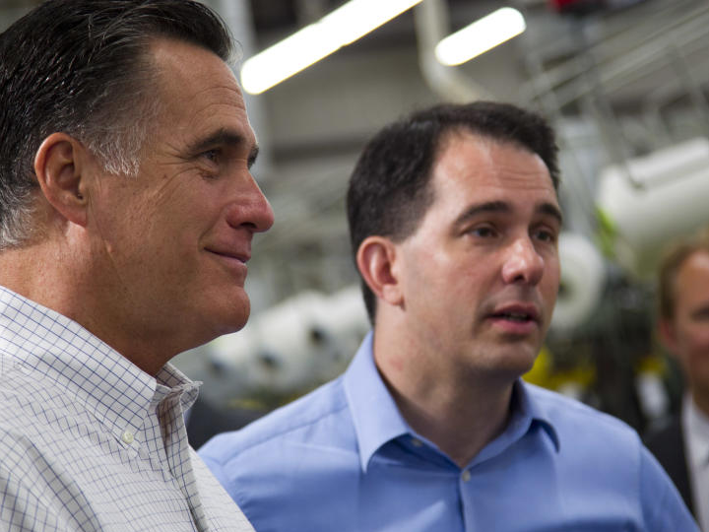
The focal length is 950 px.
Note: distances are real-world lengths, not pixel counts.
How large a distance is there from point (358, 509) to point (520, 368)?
0.32m

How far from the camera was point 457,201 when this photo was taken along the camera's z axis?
1487 mm

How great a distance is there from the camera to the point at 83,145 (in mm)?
904

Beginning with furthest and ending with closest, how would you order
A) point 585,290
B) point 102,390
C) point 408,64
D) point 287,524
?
point 408,64 > point 585,290 > point 287,524 > point 102,390

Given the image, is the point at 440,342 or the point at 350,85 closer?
the point at 440,342

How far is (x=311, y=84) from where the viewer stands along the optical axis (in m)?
11.3

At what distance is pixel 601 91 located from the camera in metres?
2.00

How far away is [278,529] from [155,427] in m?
0.49

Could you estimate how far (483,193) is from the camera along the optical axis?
1463 millimetres

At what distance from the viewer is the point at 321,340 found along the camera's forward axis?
146 inches

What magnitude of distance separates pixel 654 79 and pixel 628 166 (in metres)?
8.81

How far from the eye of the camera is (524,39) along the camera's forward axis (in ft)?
12.6

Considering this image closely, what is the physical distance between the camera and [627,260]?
2.11 m

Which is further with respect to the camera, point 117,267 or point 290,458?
point 290,458

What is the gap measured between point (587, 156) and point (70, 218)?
95.7 inches

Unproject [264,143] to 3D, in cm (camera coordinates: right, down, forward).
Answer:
(-88, -120, 934)

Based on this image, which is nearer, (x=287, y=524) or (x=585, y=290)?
(x=287, y=524)

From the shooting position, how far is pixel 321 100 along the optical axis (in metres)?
11.3

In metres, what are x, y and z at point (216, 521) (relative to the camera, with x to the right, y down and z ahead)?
(-0.15, 0.28, 1.04)

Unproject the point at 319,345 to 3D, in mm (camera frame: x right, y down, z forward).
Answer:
(-137, 312, 3726)

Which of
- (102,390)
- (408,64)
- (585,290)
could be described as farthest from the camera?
(408,64)

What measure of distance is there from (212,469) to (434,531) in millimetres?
343

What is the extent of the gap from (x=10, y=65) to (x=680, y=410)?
185 cm
